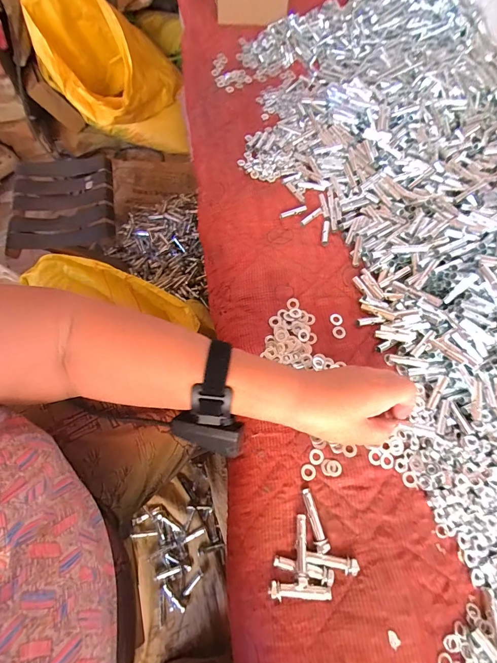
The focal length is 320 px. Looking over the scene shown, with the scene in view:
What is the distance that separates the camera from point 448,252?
1.346 ft

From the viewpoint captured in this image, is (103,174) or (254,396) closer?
(254,396)

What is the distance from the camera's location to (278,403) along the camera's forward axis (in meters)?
0.28

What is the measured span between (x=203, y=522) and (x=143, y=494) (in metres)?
0.33

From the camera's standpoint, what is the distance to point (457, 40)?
1.907ft

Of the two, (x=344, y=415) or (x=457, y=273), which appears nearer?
(x=344, y=415)

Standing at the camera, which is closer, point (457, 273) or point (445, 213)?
point (457, 273)

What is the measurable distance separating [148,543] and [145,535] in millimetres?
14

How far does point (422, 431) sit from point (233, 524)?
0.725ft

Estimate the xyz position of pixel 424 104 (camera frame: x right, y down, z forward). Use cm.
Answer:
(28.6, -36.7, 52.6)

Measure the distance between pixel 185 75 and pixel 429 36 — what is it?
46.7cm

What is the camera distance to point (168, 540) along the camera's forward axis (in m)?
0.64

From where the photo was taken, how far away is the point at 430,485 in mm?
340

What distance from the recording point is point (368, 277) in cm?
44.5

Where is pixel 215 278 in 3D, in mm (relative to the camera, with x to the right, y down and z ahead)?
(-48, -76, 467)

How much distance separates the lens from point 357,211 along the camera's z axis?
0.49 m

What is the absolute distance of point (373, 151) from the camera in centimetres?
51.6

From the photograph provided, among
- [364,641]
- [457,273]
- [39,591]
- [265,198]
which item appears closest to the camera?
[39,591]

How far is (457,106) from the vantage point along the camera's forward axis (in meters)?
0.53

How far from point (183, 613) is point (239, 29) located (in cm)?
114.8

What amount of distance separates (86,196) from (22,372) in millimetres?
671

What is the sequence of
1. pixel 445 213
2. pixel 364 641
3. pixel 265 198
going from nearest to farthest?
1. pixel 364 641
2. pixel 445 213
3. pixel 265 198

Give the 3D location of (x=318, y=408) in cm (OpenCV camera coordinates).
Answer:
(6.1, 6.8, 28.5)
